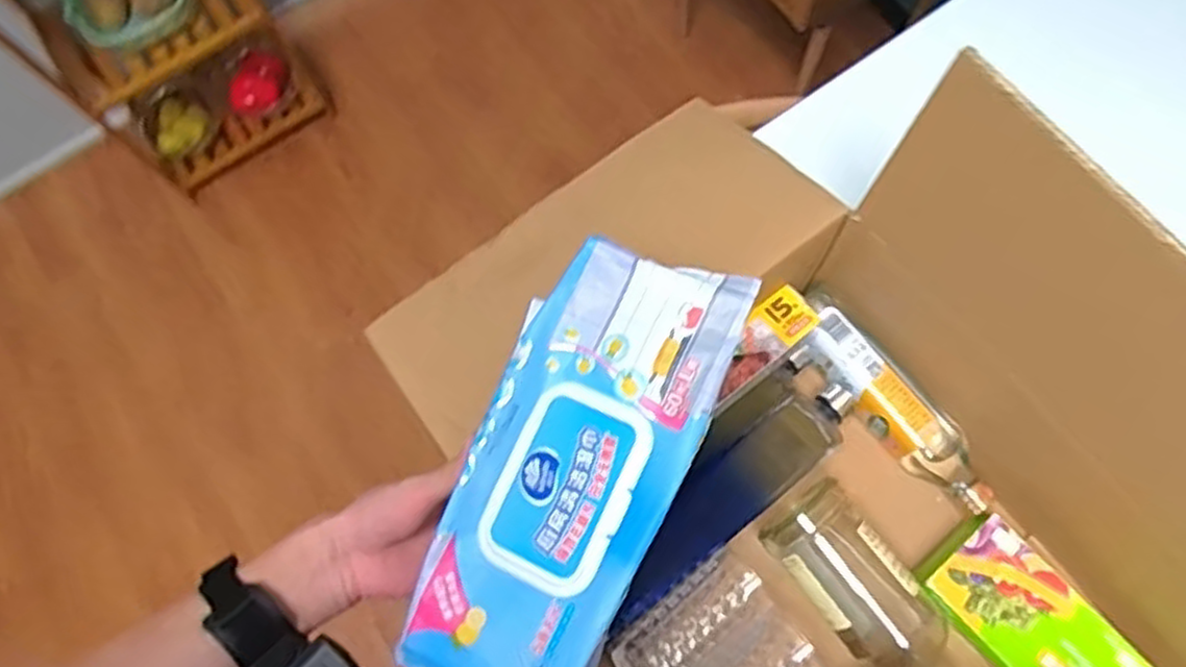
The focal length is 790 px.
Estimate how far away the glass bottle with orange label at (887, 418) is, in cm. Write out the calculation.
Edges: (810, 297), (982, 515)
Actual span ≈ 25.4 cm
Apparent span = sqrt((982 - 810)^2 + (515 - 297)^2) = 278 px
Depth = focal length * actual span / apparent span = 790 * 25.4 / 278 = 72.2 cm
